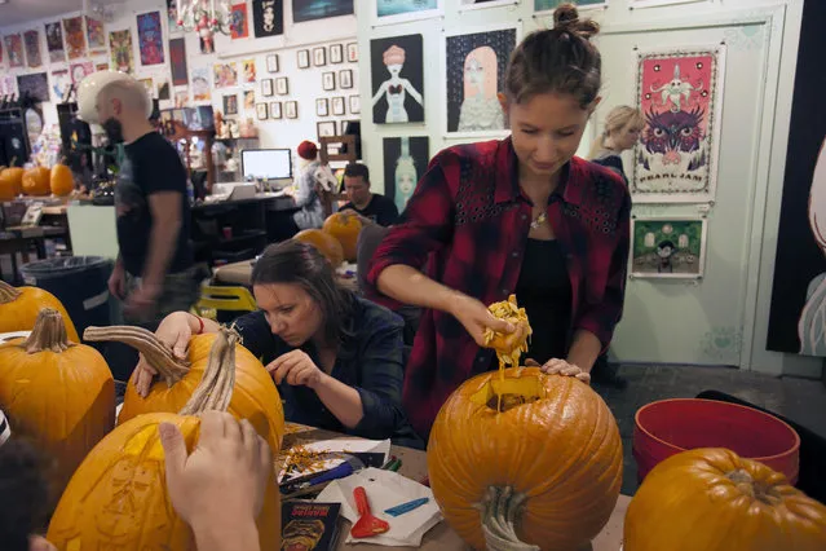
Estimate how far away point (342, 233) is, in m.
4.230
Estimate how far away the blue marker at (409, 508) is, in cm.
105.2
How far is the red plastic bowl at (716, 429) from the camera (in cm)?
102.1
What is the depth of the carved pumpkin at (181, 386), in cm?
104.3
